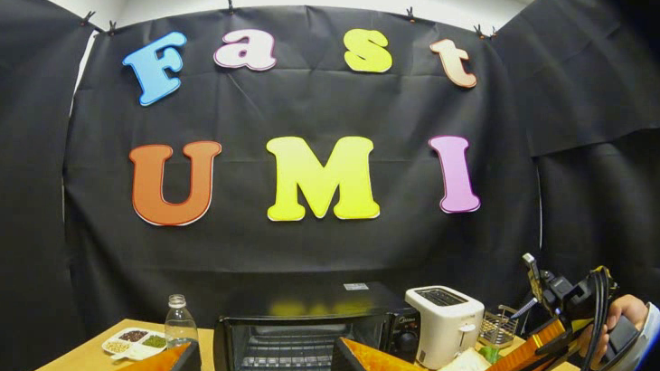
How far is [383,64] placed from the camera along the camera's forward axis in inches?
38.97

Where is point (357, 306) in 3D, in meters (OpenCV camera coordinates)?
(0.051, 0.215, 0.424)

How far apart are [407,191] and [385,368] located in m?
0.815

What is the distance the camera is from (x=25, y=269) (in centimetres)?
41.5

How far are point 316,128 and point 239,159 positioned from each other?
273mm

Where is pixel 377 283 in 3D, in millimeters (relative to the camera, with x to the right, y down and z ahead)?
(110, 236, 590)

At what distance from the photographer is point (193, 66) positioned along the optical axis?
2.900ft

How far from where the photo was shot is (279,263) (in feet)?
2.593

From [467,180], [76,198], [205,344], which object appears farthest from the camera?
[467,180]

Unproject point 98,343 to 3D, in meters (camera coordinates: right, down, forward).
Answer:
(-0.519, 0.406, 0.406)

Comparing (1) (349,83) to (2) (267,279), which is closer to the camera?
(2) (267,279)

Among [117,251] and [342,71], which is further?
[342,71]

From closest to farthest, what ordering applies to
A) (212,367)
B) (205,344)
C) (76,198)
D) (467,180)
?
(212,367)
(205,344)
(76,198)
(467,180)

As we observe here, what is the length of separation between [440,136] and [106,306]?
126.4cm

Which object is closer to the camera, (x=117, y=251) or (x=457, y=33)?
(x=117, y=251)

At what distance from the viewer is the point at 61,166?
2.005 feet

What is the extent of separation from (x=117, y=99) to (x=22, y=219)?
57.2 centimetres

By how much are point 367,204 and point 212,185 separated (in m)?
0.474

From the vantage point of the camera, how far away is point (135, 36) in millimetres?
849

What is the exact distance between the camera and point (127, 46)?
0.835 metres

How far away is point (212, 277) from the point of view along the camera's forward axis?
737 millimetres

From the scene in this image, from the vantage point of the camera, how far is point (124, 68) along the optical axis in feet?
2.681

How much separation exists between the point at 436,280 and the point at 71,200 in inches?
47.44
